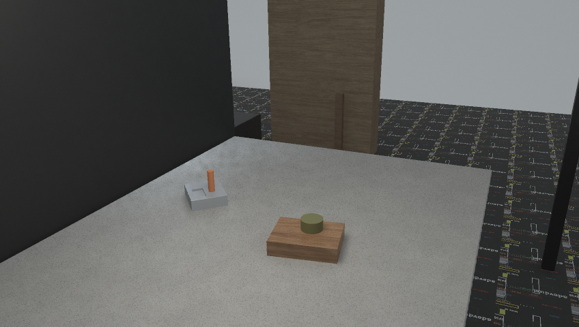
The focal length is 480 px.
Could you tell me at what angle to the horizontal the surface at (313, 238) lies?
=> Approx. 0 deg.
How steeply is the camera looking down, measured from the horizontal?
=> Approx. 21 deg.
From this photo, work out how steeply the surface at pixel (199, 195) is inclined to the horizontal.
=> Approx. 6 deg.
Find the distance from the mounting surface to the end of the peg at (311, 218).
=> Approx. 2 cm.
